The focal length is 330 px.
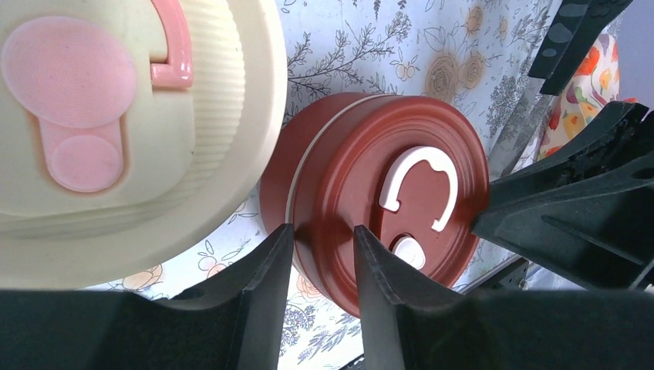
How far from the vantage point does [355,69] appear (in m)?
0.20

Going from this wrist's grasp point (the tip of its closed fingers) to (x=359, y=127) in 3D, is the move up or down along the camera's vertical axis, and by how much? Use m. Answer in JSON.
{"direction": "up", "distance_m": 0.044}

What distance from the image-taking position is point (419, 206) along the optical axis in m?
0.16

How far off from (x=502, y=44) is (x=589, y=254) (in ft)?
0.64

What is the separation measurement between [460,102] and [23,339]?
0.29m

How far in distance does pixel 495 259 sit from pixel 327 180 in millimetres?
367

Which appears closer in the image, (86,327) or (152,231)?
(86,327)

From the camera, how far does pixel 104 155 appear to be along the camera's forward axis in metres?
0.09

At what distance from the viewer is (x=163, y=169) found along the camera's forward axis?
0.10 m

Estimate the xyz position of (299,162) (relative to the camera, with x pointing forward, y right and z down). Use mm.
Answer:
(149, -13, -12)

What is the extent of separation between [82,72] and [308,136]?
9.1 cm

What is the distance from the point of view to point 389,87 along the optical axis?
224 mm

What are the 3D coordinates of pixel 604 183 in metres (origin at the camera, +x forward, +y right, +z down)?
(0.162, 0.137, -0.002)

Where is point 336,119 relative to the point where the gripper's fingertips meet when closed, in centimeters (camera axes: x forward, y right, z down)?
(0.2, 0.6, -5.0)

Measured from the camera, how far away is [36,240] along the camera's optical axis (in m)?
0.09

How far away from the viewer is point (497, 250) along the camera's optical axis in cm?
41.6

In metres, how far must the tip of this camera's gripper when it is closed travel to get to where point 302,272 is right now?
0.03

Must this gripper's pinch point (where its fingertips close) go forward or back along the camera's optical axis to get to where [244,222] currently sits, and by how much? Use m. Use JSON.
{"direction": "forward", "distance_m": 0.040}

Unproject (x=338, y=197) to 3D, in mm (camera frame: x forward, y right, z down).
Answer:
(139, 4, 4)

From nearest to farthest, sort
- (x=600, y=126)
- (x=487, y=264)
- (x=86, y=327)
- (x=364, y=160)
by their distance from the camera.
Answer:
(x=86, y=327), (x=364, y=160), (x=600, y=126), (x=487, y=264)

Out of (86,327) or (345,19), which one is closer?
(86,327)

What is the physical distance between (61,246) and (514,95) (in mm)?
366

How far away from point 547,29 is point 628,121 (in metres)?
0.17

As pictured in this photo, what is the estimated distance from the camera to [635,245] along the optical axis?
0.543 feet

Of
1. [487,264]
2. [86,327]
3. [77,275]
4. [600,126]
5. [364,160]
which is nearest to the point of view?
[86,327]

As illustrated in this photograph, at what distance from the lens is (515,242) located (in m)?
0.18

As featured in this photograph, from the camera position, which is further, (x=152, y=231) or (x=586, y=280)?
(x=586, y=280)
